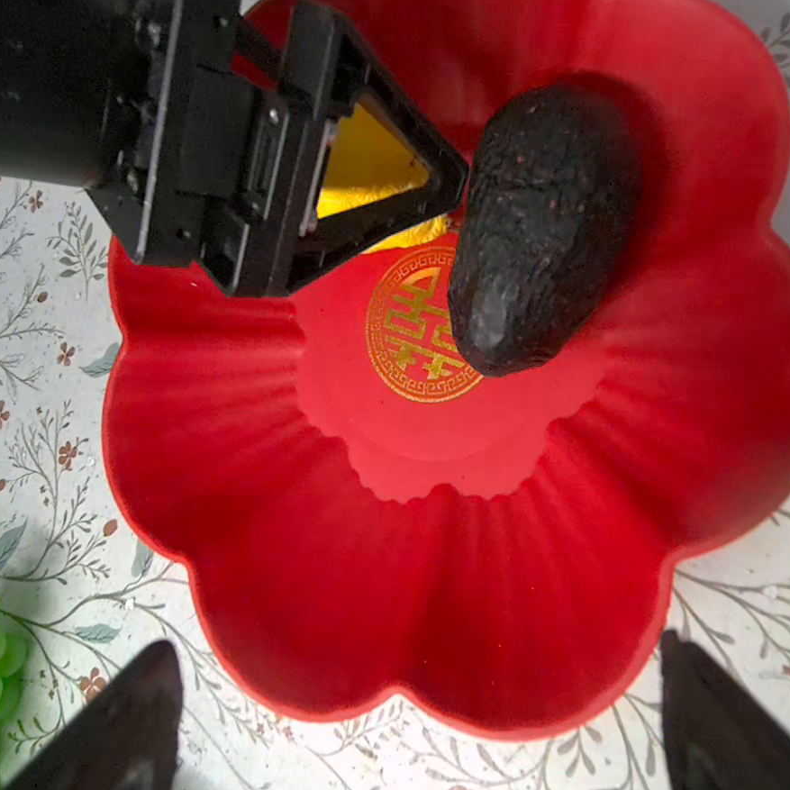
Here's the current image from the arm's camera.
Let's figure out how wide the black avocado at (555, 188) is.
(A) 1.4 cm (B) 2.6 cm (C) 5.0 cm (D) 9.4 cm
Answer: (C) 5.0 cm
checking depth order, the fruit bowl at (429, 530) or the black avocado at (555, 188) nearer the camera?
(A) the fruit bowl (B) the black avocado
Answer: (B) the black avocado
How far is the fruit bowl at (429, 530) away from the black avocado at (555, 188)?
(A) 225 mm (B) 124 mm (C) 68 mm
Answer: (B) 124 mm
